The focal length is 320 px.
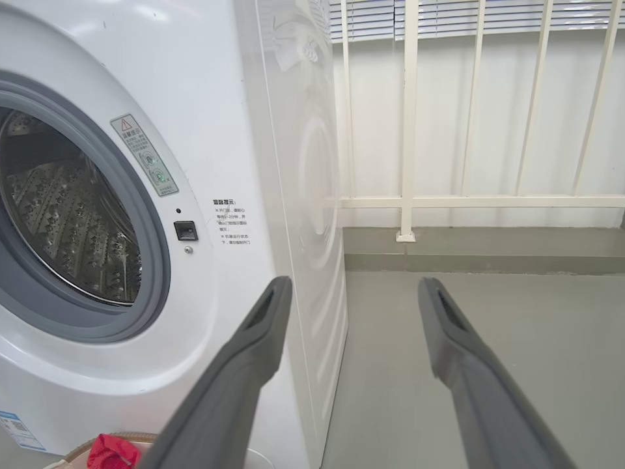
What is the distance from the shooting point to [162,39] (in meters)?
0.271

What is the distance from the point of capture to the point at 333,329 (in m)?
0.640

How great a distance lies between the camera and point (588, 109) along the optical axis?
41.07 inches

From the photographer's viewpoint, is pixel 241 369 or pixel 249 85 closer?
pixel 241 369

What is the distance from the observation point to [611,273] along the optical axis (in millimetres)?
970

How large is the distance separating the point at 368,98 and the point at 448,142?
345mm

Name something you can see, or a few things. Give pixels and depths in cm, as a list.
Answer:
- white railing (514, 202): 112.4 cm
- low grey kerb (547, 251): 104.6 cm

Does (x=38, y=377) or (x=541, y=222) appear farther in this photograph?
(x=541, y=222)

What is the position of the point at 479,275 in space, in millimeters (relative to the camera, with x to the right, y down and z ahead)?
(598, 145, 1085)

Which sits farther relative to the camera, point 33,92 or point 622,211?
point 622,211

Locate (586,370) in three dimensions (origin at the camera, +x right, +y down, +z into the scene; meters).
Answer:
(0.627, 0.311, 0.637)

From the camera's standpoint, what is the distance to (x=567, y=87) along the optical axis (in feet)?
3.422

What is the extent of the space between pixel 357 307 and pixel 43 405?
73.7 cm

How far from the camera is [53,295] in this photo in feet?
1.675

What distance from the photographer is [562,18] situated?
3.238 feet

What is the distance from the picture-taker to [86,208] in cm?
67.8

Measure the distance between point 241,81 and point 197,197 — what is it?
0.365 feet

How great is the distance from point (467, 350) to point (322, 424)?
561 millimetres
